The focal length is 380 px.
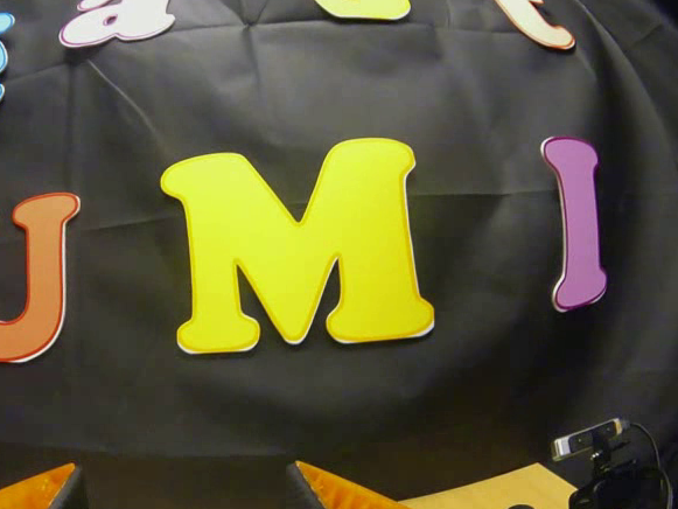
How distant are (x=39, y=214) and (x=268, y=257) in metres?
0.289

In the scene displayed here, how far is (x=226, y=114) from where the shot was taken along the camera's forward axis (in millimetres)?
412

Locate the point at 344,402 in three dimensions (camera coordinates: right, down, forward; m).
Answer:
(0.017, 0.199, 0.424)

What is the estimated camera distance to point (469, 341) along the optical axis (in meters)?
0.484

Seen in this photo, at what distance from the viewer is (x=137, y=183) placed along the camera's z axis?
0.378 meters

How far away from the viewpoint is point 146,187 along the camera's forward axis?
0.381m

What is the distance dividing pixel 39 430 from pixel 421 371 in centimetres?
51.2

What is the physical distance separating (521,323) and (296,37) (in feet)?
1.818

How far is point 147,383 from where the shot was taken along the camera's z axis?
1.186 feet

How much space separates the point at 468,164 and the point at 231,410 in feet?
1.570

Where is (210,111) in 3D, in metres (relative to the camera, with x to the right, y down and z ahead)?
(-0.141, -0.202, 0.407)

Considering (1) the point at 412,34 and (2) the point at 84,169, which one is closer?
(2) the point at 84,169

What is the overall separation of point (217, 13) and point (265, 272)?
0.431 meters

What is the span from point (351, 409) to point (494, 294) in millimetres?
262

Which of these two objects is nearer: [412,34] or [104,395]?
[104,395]

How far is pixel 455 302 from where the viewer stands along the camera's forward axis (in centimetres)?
47.7

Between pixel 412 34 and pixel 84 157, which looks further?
pixel 412 34

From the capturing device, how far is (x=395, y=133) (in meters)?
0.467

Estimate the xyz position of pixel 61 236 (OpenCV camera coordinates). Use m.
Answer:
(-0.316, -0.032, 0.345)

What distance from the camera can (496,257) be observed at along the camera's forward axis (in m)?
0.500

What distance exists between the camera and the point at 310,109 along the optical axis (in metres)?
0.439
